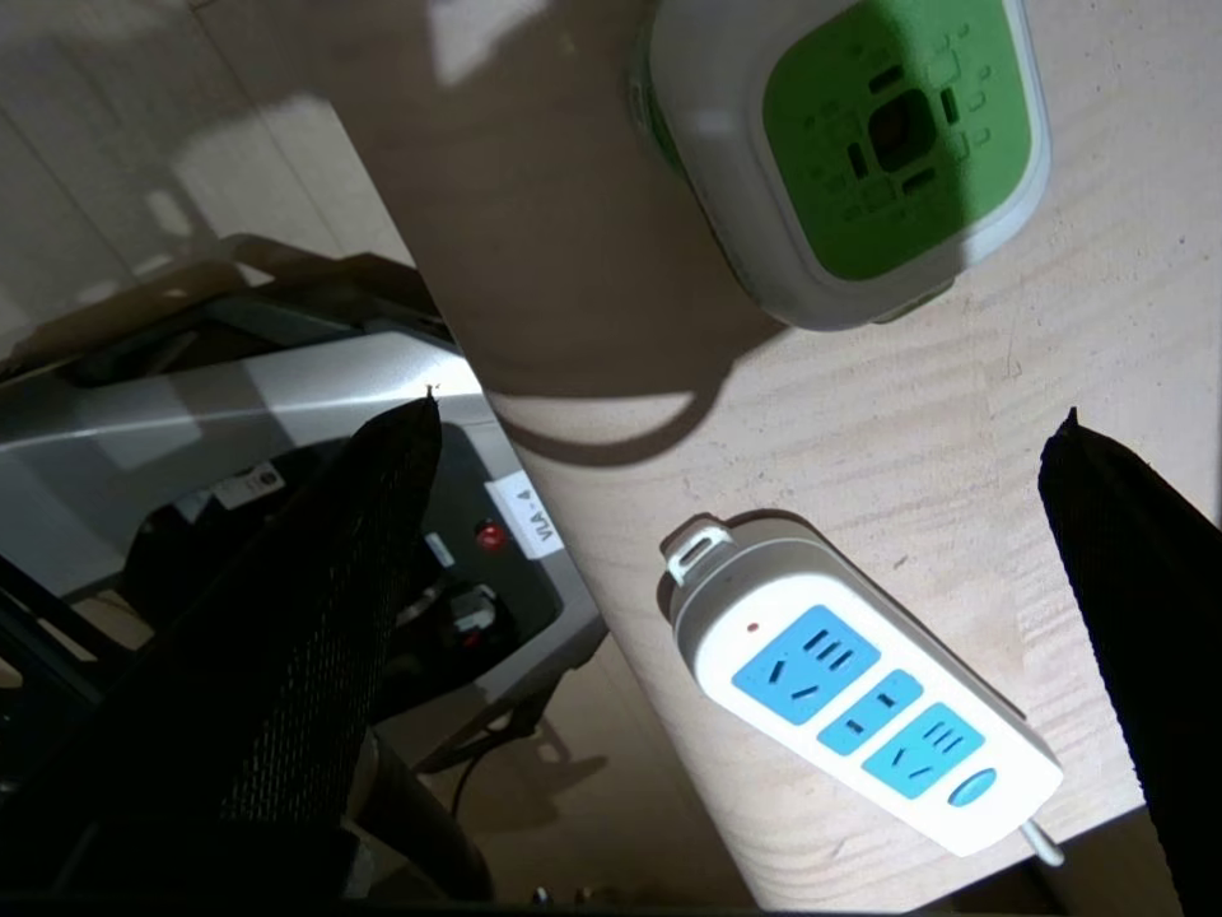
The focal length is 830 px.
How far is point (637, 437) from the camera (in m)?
0.217
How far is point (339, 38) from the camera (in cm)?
16.6
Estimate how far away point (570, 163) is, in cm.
18.1
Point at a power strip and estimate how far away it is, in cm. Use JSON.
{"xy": [808, 653], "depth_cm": 23.1}
